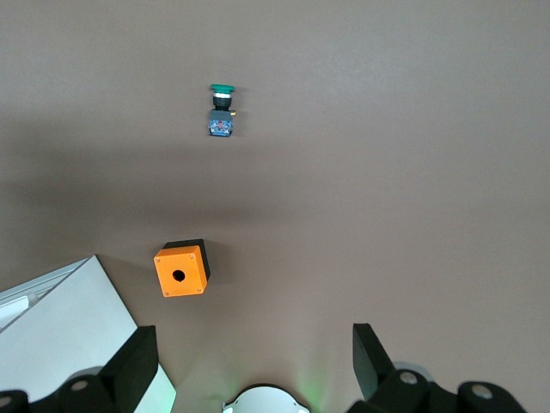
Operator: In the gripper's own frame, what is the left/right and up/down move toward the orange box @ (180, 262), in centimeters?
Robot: 14.8 centimeters to the left, 7.9 centimeters down
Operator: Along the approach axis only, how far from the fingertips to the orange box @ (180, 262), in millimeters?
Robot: 393 millimeters
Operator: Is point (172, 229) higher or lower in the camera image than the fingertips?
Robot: higher
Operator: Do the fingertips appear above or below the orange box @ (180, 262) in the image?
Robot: below
